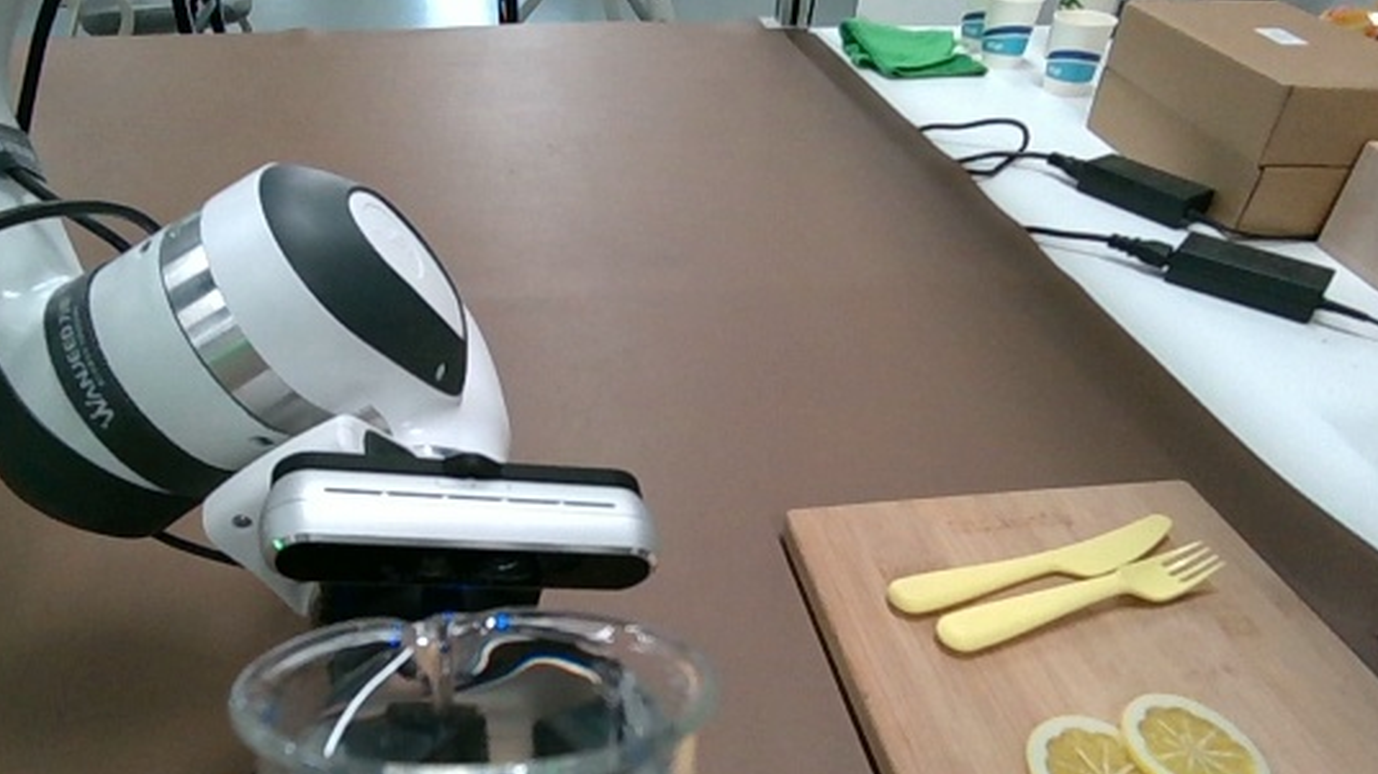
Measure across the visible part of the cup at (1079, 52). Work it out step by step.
Actual span ≈ 9.8 cm
Endpoints: (1072, 96), (1086, 10)
Apparent span = √((1086 - 1072)² + (96 - 10)²) = 87 px
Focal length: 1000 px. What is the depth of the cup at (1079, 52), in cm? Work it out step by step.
Distance from the camera = focal length · actual span / apparent span = 1000 · 9.8 / 87 = 112.6 cm
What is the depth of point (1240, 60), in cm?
85.5
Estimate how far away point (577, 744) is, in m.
0.125
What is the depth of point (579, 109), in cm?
109.6
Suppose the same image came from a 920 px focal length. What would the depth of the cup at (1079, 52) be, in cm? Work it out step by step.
Distance from the camera = focal length · actual span / apparent span = 920 · 9.8 / 87 = 103.6 cm
